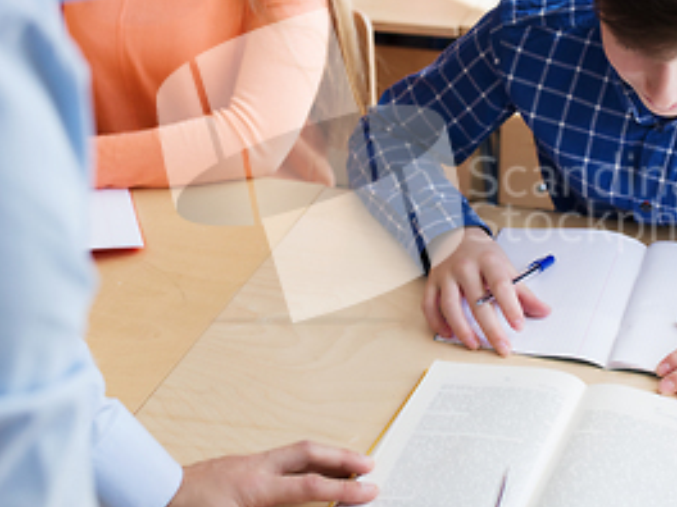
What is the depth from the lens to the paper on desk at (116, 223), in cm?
122.2
